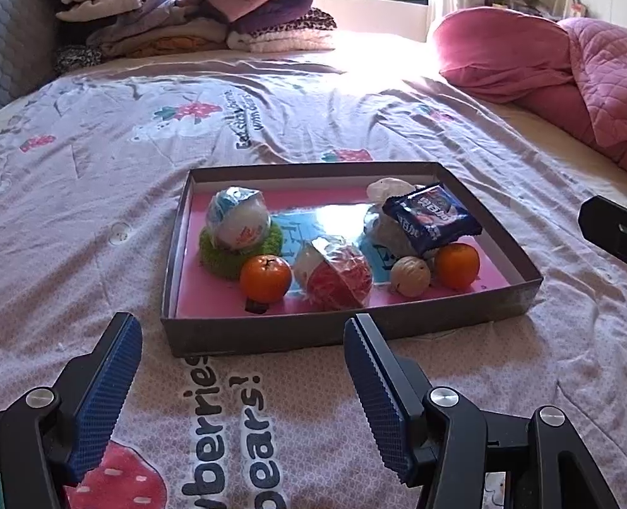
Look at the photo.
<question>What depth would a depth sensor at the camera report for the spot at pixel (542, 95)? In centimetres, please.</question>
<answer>Approx. 75.3 centimeters.</answer>
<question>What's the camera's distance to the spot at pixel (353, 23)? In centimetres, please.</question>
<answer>Approx. 257.0 centimeters.</answer>
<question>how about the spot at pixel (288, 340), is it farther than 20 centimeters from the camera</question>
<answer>Yes.</answer>
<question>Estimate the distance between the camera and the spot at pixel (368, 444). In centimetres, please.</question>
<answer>Approx. 20.6 centimeters.</answer>
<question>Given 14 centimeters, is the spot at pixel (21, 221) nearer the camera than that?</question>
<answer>No.</answer>
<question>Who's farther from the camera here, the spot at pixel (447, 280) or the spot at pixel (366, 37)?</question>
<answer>The spot at pixel (366, 37).</answer>
